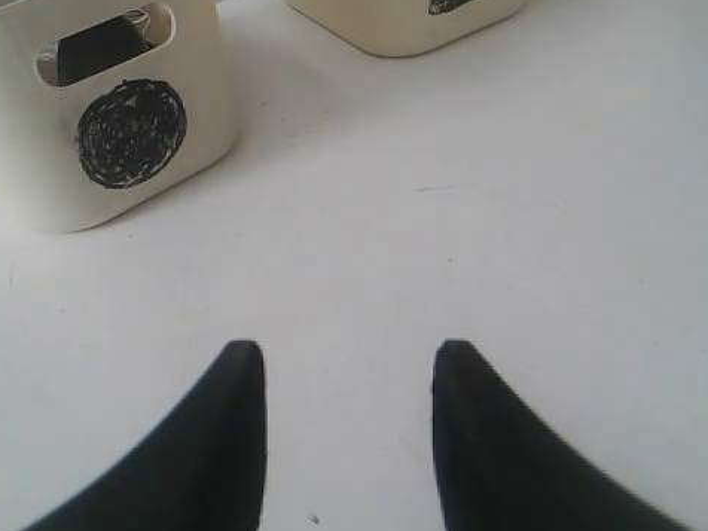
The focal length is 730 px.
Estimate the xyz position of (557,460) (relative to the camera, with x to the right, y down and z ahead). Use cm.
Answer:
(2.2, 2.1, 8.5)

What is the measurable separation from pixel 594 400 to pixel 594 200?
130 mm

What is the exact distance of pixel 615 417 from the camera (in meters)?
0.287

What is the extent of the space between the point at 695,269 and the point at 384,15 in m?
0.281

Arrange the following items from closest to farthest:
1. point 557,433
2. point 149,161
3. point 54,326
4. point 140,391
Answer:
point 557,433
point 140,391
point 54,326
point 149,161

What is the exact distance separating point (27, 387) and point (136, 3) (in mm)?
194

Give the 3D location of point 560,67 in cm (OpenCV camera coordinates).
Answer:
(14.1, -13.5, 49.4)

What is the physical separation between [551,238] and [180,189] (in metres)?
0.227

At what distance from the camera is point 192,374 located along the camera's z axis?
10.3 cm

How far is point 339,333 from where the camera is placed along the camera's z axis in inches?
13.46

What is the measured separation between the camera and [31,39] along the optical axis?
1.113 feet

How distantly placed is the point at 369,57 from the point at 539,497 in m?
0.505

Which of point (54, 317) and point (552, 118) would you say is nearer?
point (54, 317)

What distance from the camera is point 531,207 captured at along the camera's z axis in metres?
0.389

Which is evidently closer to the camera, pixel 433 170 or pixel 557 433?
pixel 557 433

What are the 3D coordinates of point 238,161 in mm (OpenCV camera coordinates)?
(-75, -68, 470)

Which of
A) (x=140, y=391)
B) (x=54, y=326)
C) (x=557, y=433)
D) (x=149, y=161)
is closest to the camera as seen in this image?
(x=557, y=433)

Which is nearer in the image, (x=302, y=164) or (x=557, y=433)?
(x=557, y=433)

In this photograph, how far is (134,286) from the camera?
1.285 ft

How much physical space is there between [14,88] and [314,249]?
0.170 m

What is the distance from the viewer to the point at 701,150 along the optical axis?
40.3 cm

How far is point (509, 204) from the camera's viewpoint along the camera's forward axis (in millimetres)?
394

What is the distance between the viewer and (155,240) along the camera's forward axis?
0.421 m
